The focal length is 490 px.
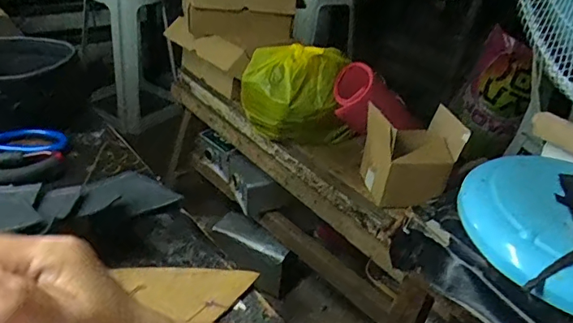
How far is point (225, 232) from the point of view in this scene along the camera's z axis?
1352mm

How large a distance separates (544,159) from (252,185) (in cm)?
76.2

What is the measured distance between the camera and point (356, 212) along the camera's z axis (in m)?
0.995

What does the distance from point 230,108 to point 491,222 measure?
2.726 ft

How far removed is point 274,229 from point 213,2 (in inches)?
23.95

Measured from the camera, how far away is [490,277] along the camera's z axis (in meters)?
0.577

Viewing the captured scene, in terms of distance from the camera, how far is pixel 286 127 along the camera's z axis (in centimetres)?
105.9

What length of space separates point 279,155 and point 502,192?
609 mm

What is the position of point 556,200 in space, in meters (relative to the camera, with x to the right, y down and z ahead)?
(0.347, 0.051, 0.632)

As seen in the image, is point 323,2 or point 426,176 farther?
point 323,2

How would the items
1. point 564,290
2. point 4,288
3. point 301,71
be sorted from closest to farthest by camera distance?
point 4,288
point 564,290
point 301,71

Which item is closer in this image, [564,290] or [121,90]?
[564,290]

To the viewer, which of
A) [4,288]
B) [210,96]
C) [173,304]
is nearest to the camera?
[4,288]

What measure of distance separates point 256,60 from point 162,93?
1321mm

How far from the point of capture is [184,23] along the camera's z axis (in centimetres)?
128.2

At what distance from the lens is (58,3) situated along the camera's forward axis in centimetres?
259.4

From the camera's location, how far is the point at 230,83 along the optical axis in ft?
4.159

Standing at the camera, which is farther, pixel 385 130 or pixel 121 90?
pixel 121 90

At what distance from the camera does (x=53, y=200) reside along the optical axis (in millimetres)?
422

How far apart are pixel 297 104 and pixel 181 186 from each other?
2.086 ft

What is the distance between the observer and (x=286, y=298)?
4.283 ft

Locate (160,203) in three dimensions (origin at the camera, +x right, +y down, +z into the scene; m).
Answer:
(-0.122, 0.040, 0.475)

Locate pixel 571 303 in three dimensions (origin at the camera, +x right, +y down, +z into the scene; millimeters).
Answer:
(304, 151, 523)
